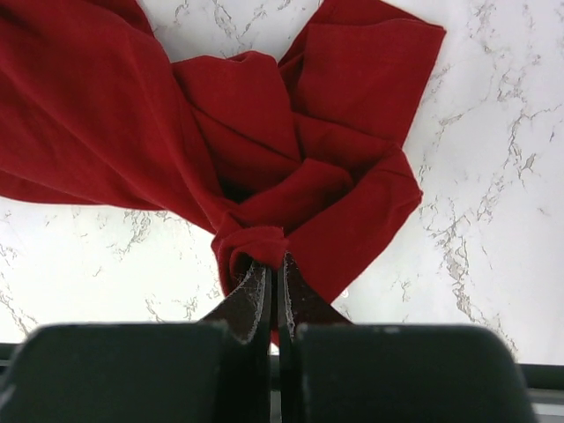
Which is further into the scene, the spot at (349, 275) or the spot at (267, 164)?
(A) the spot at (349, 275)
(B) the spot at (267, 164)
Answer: (B) the spot at (267, 164)
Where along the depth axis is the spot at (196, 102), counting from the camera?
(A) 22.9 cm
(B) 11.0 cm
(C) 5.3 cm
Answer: (A) 22.9 cm
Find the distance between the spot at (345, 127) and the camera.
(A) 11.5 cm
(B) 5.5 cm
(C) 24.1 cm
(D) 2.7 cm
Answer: (C) 24.1 cm
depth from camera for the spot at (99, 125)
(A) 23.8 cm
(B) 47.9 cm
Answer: (A) 23.8 cm
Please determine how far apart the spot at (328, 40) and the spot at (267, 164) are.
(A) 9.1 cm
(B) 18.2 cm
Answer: (A) 9.1 cm
